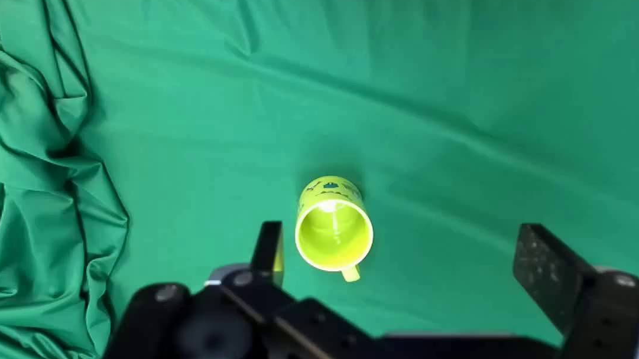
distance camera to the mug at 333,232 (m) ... 0.55
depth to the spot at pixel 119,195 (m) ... 0.56
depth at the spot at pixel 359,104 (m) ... 0.53
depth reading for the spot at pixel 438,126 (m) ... 0.53
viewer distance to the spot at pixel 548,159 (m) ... 0.55
